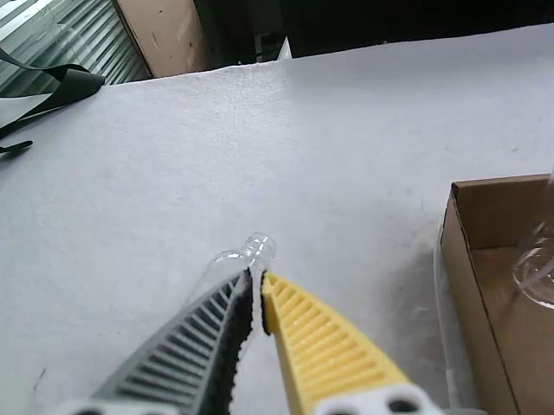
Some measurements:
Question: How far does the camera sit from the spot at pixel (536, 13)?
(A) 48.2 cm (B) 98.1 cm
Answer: A

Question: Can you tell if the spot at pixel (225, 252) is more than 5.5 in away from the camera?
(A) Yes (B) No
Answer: A

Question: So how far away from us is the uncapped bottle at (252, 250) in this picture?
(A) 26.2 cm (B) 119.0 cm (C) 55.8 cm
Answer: A

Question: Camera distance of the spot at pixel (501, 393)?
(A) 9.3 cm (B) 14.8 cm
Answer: B

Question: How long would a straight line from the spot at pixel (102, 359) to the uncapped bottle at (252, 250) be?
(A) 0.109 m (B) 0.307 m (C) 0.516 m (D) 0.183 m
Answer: A

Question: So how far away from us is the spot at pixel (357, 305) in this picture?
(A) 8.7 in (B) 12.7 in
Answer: A

